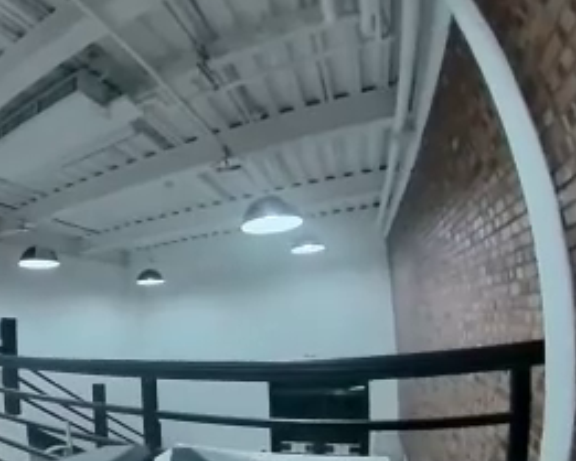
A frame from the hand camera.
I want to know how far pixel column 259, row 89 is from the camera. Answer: 2.87 m or so.
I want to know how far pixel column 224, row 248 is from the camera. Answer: 6.68 m.
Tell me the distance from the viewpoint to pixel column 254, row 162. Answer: Its depth is about 4.21 m.
